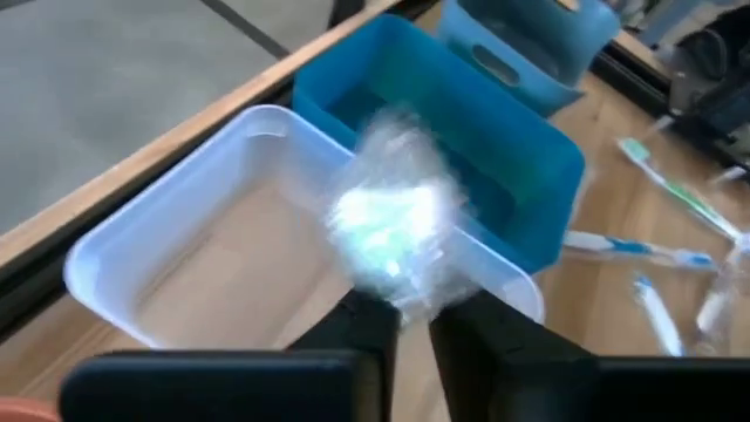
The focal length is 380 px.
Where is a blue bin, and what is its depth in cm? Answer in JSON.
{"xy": [513, 160], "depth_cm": 31.6}
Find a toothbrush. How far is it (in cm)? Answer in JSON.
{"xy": [605, 246], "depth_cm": 31.9}
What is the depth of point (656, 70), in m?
0.494
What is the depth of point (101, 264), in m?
0.138
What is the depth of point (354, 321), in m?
0.067
